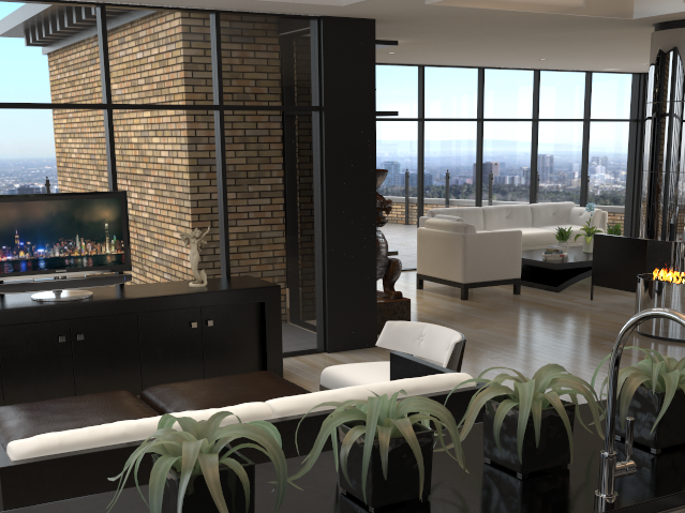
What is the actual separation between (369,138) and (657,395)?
19.8 feet

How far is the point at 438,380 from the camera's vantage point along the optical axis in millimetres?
3979

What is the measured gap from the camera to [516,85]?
45.1ft

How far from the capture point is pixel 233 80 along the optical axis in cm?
754

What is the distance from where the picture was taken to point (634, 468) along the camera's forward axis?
1878 mm

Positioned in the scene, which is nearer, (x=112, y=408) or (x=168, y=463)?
(x=168, y=463)

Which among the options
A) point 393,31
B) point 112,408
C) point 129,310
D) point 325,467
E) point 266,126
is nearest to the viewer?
point 325,467

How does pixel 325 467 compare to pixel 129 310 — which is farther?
pixel 129 310

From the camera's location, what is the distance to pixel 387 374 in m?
5.45

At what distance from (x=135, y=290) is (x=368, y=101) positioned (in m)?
2.56

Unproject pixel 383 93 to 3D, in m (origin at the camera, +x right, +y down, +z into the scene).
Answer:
(0.54, -2.12, 12.74)

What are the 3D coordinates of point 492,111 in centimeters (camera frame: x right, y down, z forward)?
(212, -202, 1359)

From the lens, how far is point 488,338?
857 centimetres

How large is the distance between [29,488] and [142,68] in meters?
4.62

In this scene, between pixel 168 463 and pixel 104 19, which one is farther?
pixel 104 19

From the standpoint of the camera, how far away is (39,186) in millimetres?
6926

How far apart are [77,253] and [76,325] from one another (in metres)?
0.52

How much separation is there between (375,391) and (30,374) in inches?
132

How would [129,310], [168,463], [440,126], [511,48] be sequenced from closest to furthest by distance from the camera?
[168,463], [129,310], [511,48], [440,126]

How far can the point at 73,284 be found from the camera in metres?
6.62

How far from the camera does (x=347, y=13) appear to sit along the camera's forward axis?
25.0ft

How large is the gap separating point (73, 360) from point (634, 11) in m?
5.13

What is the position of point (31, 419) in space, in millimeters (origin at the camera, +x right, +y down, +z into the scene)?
(-1506, 790, 4569)
